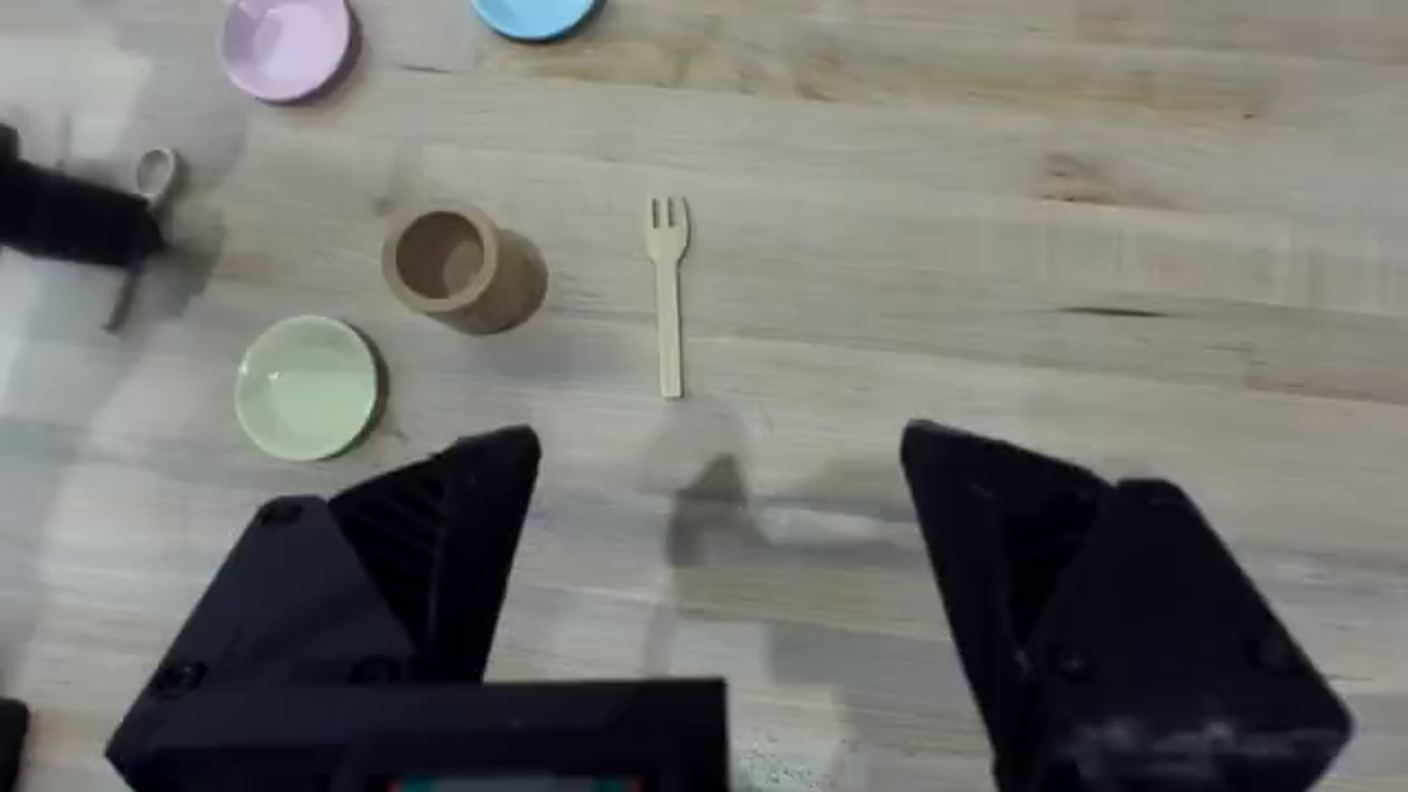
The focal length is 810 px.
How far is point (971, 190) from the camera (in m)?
0.43
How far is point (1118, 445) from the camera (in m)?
0.41
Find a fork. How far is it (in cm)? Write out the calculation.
Location: (667, 210)
Opposite edges: (667, 199), (667, 397)
Size in pixels = 397 − 199 = 198 px
Real size ≈ 11.0 cm
Distance from the camera = focal length × real size / size in pixels = 810 × 11.0 / 198 = 45.0 cm
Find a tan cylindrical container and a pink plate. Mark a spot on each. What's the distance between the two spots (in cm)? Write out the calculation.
Tan cylindrical container: at (452, 249), depth ≈ 42.9 cm
Pink plate: at (287, 36), depth ≈ 46.6 cm
Difference in the image plane ≈ 16.9 cm
Depth difference = 46.6 − 42.9 = 3.7 cm
Distance = √(difference in the image plane² + depth difference²) = √(16.9² + 3.7²) = 17.3 cm
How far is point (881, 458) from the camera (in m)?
0.42
